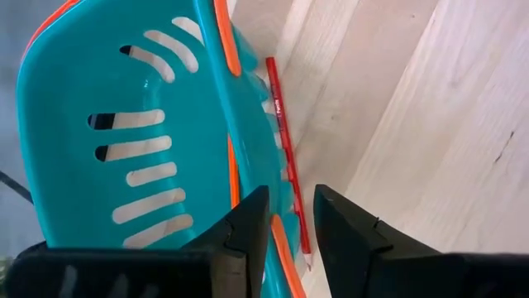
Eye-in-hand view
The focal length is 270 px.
[request] Determine the axial distance between the fingertips and the red pencil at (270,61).
[reply] 5.0 inches
[request] Is the teal basket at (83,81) inside 4 inches of the manipulator's finger tips?
[reply] nope
[request] As viewed from the wrist camera, by how much is the red pencil above or below the gripper's line?
[reply] up by 2.0 inches
